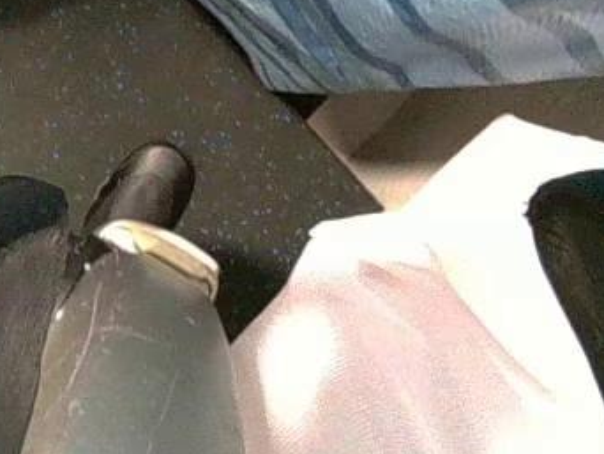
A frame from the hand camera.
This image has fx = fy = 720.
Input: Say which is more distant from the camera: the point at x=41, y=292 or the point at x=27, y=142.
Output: point at x=27, y=142
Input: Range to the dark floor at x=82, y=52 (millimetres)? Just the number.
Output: 584
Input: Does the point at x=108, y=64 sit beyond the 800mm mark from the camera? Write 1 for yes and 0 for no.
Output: 0
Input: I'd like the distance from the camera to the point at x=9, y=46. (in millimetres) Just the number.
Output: 576
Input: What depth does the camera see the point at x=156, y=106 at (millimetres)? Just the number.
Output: 605
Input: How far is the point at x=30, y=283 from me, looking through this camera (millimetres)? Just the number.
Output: 78
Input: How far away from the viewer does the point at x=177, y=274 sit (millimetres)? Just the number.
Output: 252
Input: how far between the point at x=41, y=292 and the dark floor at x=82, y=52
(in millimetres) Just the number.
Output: 548
